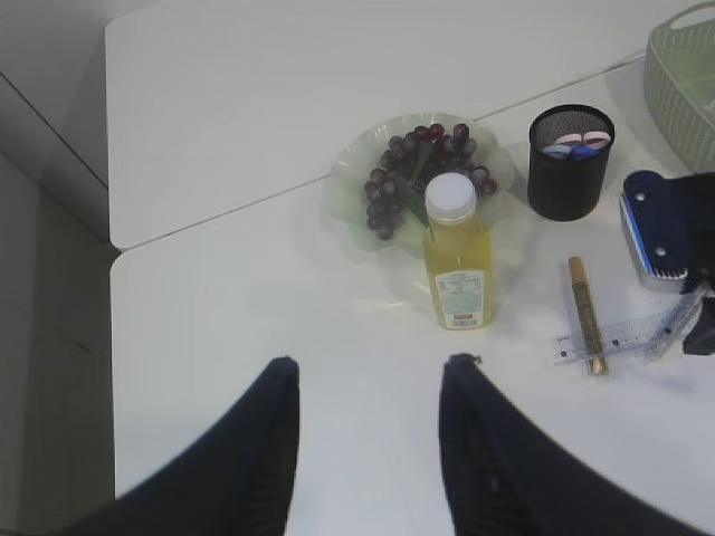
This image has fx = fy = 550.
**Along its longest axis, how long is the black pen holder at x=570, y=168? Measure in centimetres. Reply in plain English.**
At full length, the black pen holder at x=570, y=168 measures close to 12.7 centimetres.

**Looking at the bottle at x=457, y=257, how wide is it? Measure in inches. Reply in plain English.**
The bottle at x=457, y=257 measures 2.4 inches across.

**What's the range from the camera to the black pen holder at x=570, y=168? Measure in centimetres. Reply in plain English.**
Relative to the camera, the black pen holder at x=570, y=168 sits at a depth of 55.5 centimetres.

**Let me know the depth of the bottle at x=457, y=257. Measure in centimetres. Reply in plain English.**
Along the camera's viewing axis, the bottle at x=457, y=257 is 47.3 centimetres out.

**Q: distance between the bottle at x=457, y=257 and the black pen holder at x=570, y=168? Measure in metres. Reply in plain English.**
The direct distance between the bottle at x=457, y=257 and the black pen holder at x=570, y=168 works out to 0.176 metres.

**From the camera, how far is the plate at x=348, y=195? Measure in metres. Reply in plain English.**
From the viewpoint of this photo, the plate at x=348, y=195 is 0.676 metres away.

